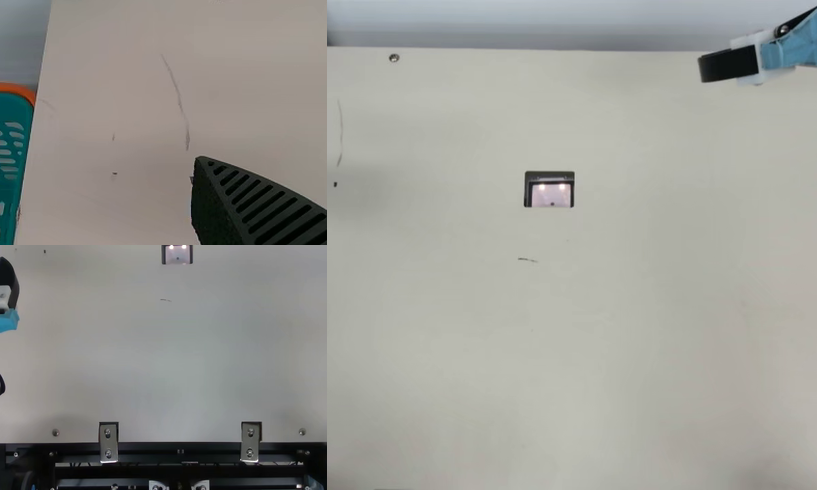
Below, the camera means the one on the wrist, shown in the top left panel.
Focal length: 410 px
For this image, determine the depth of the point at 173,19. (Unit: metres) about 0.396 metres
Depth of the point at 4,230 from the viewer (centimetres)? about 49.7 centimetres
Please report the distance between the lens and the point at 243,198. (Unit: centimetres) about 10.7 centimetres
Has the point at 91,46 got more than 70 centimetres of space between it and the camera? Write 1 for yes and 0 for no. 0
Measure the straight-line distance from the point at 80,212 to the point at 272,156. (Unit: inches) about 5.9 inches
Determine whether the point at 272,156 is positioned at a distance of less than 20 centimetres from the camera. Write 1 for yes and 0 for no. 0
